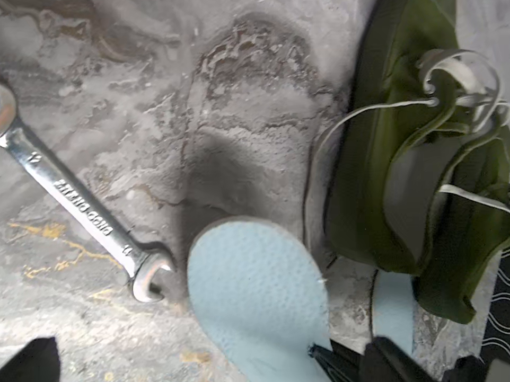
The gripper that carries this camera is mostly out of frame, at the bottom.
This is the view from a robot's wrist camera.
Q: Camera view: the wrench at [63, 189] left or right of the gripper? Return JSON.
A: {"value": "left"}
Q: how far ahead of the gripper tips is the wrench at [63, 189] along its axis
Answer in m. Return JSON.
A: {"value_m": 0.091}
